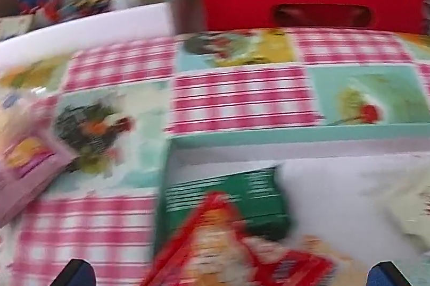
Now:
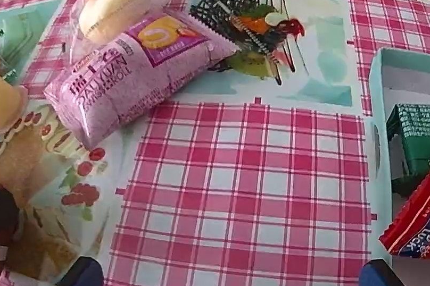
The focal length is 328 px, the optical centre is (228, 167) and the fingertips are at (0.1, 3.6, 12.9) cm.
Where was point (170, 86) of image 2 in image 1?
[35, 189]
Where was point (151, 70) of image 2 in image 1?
[18, 182]
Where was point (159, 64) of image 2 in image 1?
[22, 177]
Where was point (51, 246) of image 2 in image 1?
out of view
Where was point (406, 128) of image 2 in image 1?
[172, 205]
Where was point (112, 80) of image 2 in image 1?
out of view
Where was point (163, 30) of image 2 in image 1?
[22, 151]
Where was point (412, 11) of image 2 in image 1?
[233, 83]
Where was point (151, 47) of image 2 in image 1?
[15, 166]
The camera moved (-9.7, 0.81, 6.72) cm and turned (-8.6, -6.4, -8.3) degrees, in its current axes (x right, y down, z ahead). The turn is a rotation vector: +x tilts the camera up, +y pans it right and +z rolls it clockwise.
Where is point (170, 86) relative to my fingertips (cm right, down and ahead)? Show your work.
In image 1: (35, 189)
Lens distortion: too large to triangulate
Depth by eye ≈ 18.1 cm
Right of the camera ≈ -3.3 cm
Down from the camera ≈ -4.6 cm
From the fingertips = (right, down, depth) - fingertips = (-3.3, -4.6, 18.1) - (0.1, 3.6, 12.9) = (-3.4, -8.2, 5.2) cm
Is that point where the fingertips would close? no
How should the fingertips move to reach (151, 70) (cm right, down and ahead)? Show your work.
In image 1: (18, 182)
Lens distortion: too large to triangulate
Depth by eye ≈ 17.1 cm
Right of the camera ≈ -4.2 cm
Down from the camera ≈ -5.3 cm
From the fingertips = (right, down, depth) - fingertips = (-4.2, -5.3, 17.1) - (0.1, 3.6, 12.9) = (-4.3, -8.9, 4.2) cm
Is that point where the fingertips would close? no
